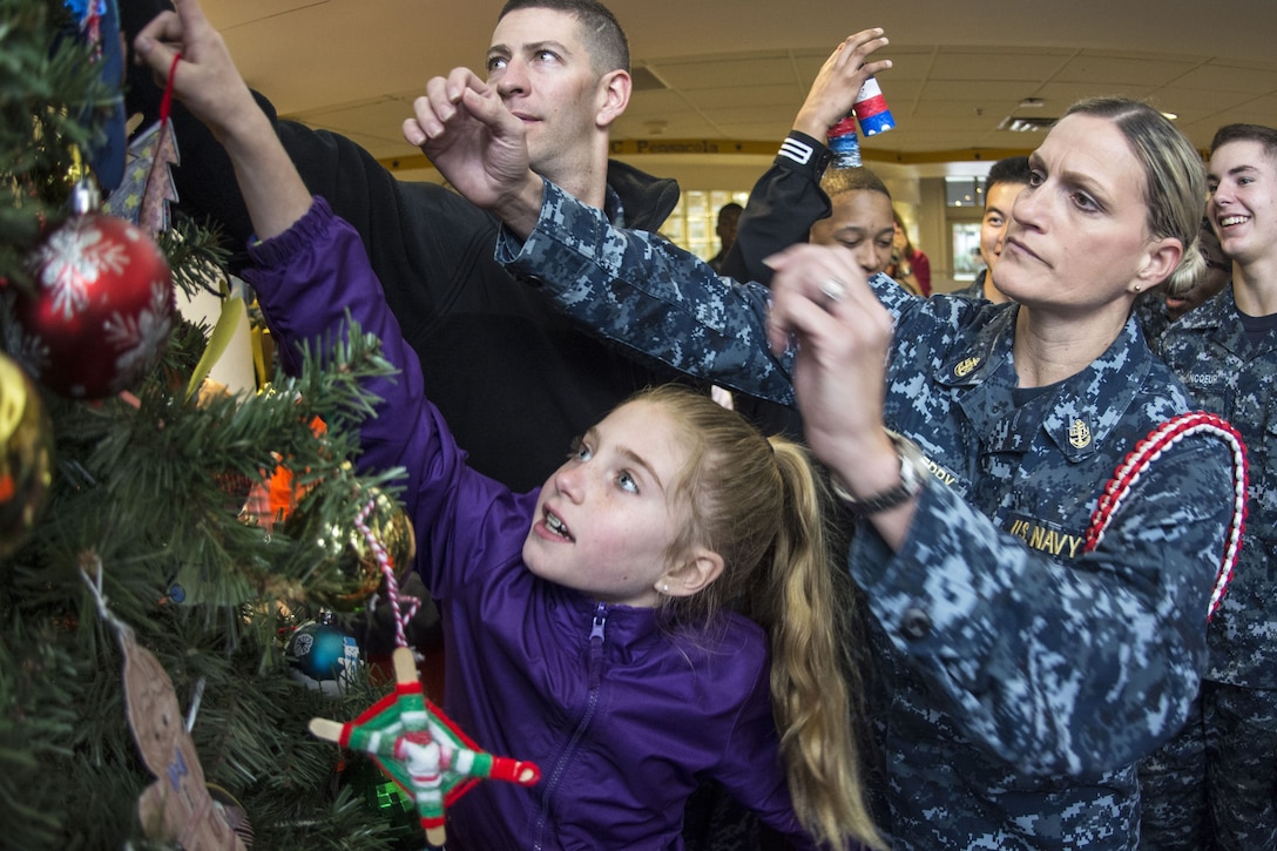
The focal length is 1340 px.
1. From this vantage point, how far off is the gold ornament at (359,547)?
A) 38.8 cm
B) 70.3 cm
B
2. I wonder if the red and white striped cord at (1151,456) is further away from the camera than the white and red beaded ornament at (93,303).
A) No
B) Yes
B
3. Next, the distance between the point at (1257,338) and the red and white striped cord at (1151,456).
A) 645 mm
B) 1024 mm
B
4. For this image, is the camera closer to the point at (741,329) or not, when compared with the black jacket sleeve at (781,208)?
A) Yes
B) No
A
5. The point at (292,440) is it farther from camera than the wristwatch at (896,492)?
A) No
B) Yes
A
